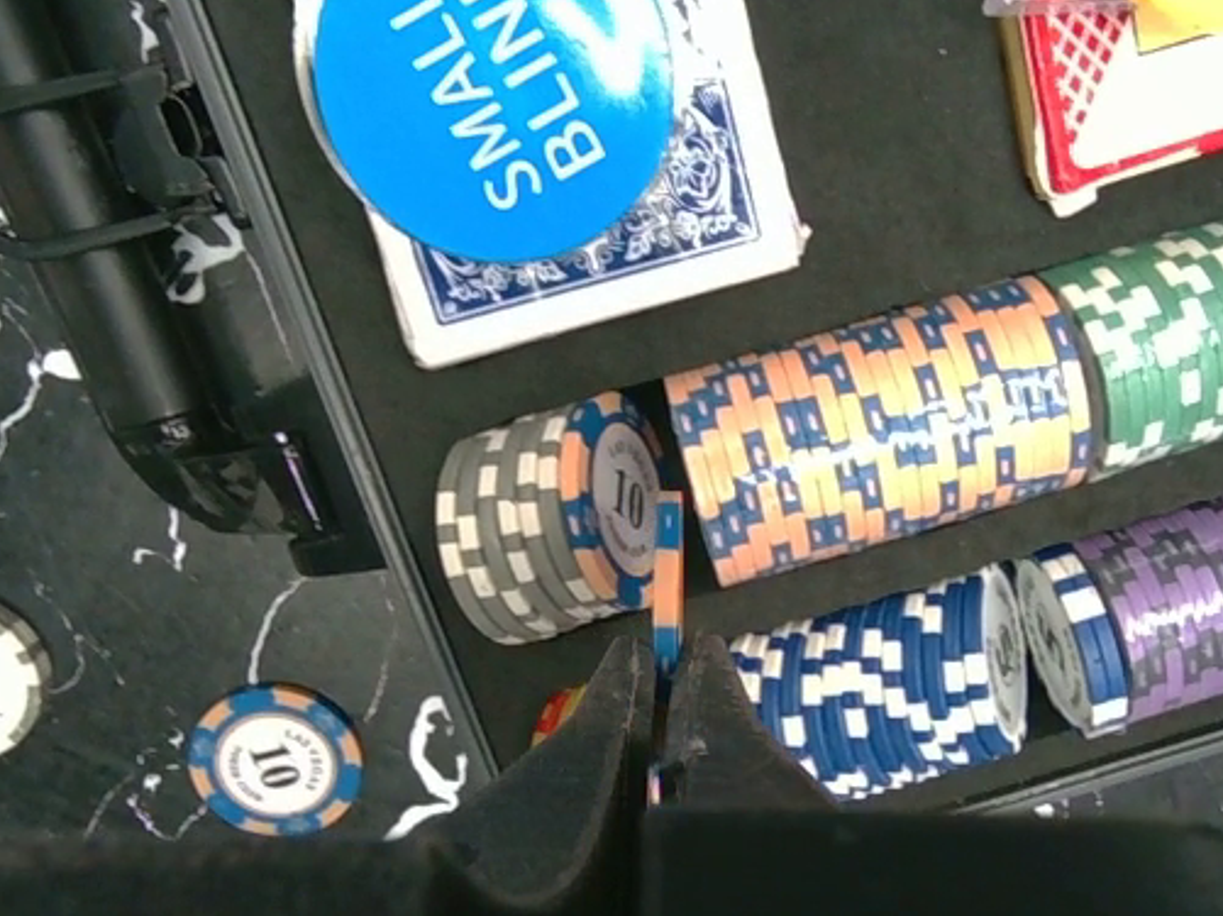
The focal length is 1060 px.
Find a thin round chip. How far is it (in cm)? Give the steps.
Position in the image: (272, 753)
Opposite edges: (189, 759), (362, 759)
Apparent size = 362 - 189 = 173 px
Real size ≈ 4.0 cm
Distance = focal length * real size / apparent size = 1060 * 4.0 / 173 = 24.5 cm
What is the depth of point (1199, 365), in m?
0.176
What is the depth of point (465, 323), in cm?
17.2
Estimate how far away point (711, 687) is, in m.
0.118
